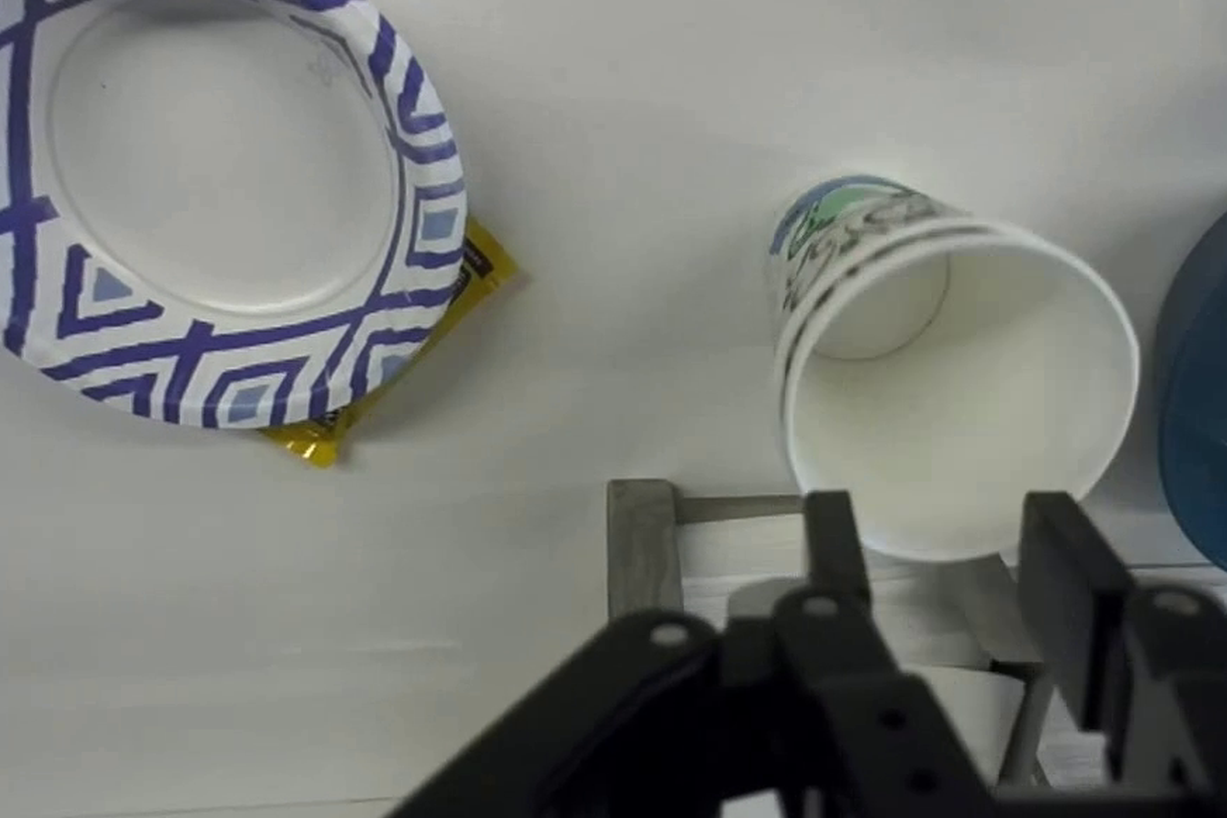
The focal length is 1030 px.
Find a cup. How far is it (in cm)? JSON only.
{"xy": [954, 331], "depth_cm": 33.7}
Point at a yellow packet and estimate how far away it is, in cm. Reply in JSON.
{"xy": [310, 437], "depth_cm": 36.2}
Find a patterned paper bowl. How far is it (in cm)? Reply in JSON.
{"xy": [172, 131], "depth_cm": 31.3}
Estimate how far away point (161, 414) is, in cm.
32.0
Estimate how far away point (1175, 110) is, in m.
0.351
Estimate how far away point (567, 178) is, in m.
0.337
